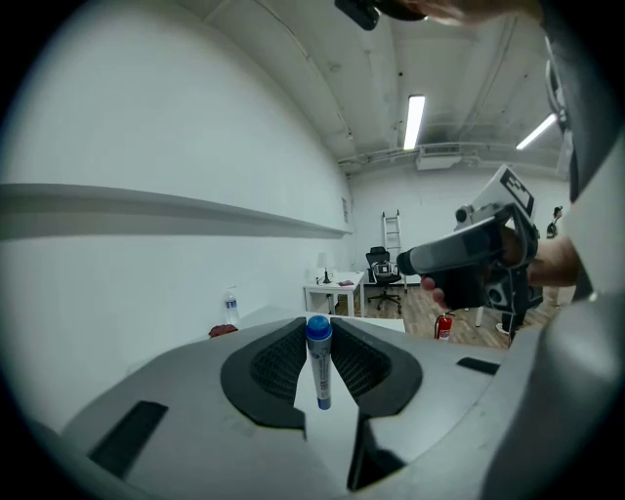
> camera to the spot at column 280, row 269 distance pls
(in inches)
approx. 51 inches
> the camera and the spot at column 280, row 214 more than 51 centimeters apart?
yes
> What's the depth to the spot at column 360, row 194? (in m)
approx. 3.79 meters
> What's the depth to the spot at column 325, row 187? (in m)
approx. 2.14 meters
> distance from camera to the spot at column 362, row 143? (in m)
approx. 2.58 meters
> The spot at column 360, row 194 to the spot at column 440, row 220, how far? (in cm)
approx. 219 centimeters
